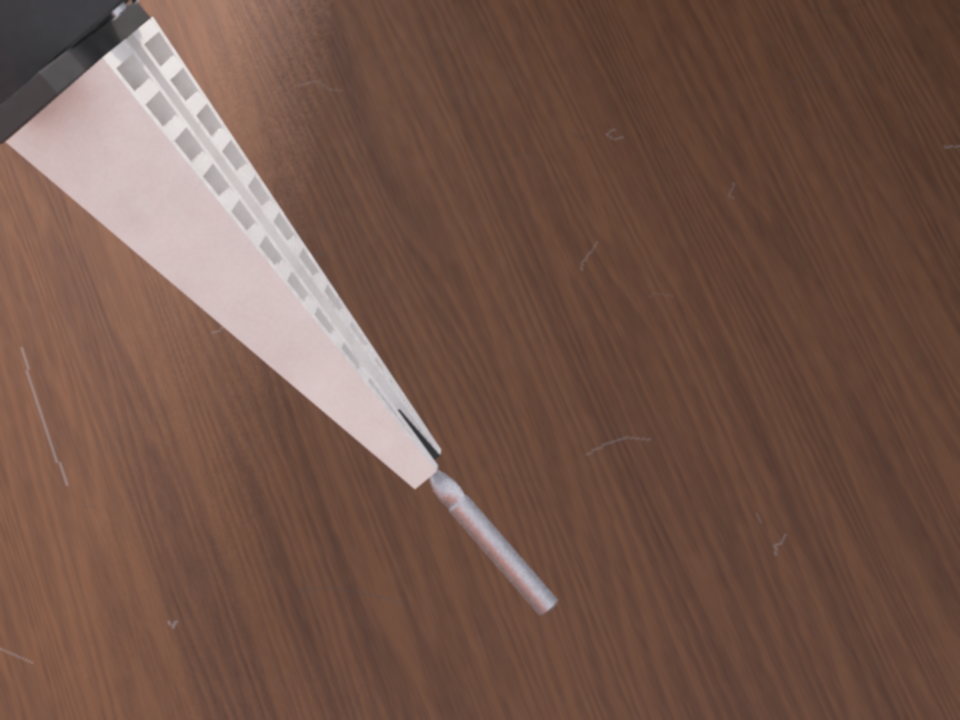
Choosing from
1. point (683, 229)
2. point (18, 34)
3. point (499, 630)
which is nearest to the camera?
point (18, 34)

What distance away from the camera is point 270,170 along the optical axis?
969 millimetres

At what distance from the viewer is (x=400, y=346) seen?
3.060 feet

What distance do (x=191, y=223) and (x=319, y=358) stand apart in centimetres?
4.2

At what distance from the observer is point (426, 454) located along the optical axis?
0.685m

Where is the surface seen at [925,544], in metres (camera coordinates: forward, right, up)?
(0.894, 0.129, -0.054)

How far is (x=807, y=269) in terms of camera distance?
0.947 metres

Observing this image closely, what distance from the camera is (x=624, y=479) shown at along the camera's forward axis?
2.975ft

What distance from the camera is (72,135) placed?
2.114 ft

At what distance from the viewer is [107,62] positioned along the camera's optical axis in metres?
0.640

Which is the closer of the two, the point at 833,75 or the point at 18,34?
the point at 18,34

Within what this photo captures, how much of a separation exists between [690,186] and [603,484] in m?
0.112

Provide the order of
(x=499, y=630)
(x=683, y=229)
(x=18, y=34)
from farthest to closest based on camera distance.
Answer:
(x=683, y=229) → (x=499, y=630) → (x=18, y=34)

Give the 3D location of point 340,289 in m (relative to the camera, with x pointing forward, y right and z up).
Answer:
(0.944, -0.043, 0.022)

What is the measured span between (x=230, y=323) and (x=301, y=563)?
0.777 feet

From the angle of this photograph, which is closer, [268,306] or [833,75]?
[268,306]

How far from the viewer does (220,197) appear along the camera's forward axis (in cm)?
66.3

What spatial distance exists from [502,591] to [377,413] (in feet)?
0.718

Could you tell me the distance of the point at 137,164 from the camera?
2.127 feet

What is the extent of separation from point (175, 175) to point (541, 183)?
0.326 m

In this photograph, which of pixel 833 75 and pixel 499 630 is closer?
pixel 499 630

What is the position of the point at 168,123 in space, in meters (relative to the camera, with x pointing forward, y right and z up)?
(0.657, -0.066, 0.050)
